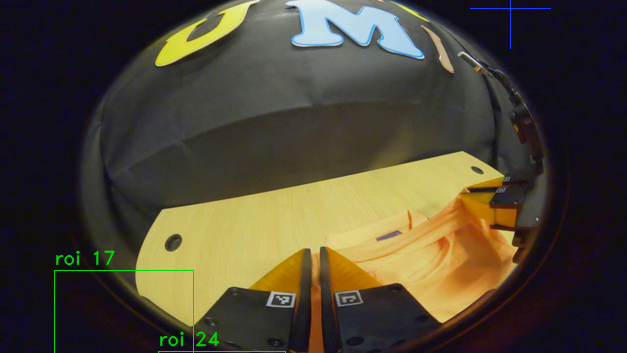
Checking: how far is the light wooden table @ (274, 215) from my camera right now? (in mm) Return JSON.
{"estimate_mm": 277}
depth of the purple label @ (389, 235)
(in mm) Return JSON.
{"estimate_mm": 203}
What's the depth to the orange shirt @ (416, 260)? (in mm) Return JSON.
{"estimate_mm": 151}
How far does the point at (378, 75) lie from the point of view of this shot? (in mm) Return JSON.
{"estimate_mm": 251}
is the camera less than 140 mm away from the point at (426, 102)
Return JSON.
{"estimate": false}
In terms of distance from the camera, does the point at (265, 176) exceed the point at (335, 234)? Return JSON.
{"estimate": true}
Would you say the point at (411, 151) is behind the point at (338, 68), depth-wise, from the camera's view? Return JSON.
{"estimate": true}
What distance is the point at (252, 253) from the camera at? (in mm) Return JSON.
{"estimate_mm": 204}
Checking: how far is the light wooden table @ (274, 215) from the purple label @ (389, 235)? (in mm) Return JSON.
{"estimate_mm": 202}
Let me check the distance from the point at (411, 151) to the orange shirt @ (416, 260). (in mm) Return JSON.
{"estimate_mm": 337}
